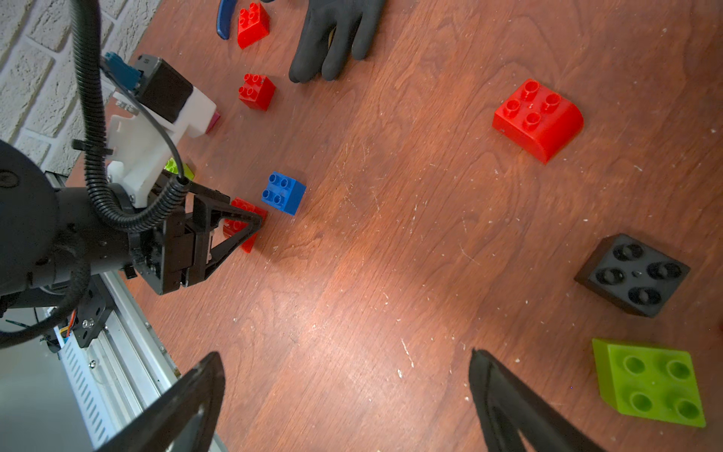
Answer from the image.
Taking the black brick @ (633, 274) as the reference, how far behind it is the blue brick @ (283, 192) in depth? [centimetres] 10.8 cm
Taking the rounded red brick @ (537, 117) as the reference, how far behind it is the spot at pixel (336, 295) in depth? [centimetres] 5.3 cm
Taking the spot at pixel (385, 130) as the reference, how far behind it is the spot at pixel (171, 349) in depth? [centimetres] 5.5 cm
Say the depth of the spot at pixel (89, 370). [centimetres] 33.5 cm
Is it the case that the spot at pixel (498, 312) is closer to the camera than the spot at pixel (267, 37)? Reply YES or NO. YES
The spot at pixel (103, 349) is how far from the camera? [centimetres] 33.5 cm
